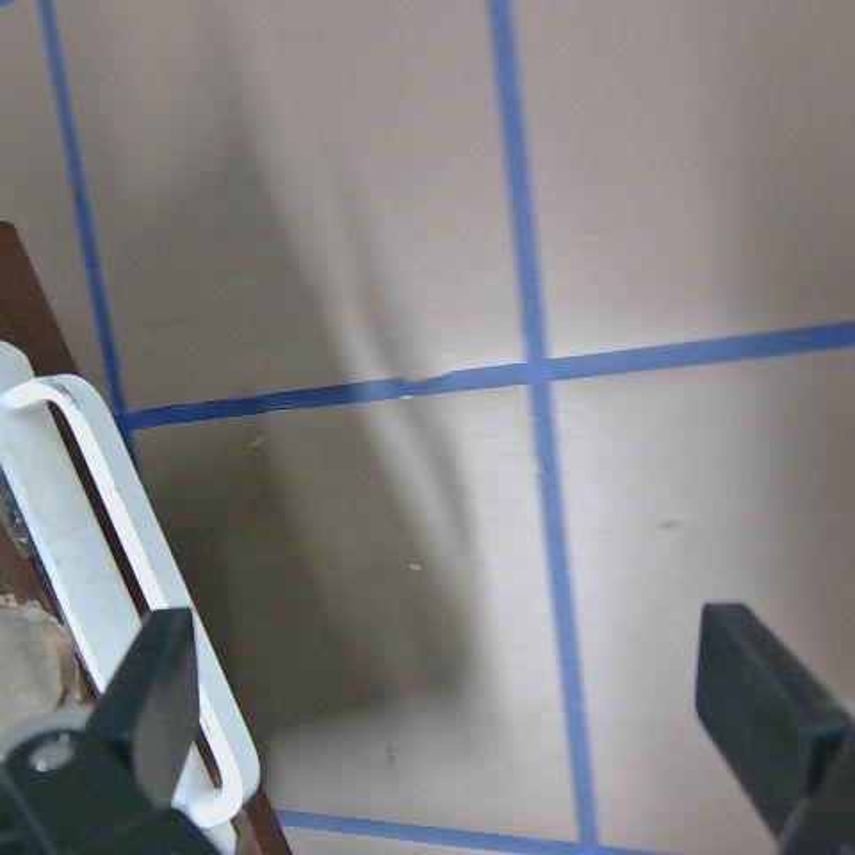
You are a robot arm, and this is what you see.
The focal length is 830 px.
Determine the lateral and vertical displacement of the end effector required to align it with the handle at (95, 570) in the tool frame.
Move the gripper 11.0 centimeters to the left and 3.4 centimeters down.
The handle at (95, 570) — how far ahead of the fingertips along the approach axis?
I'd say 11.0 centimeters.
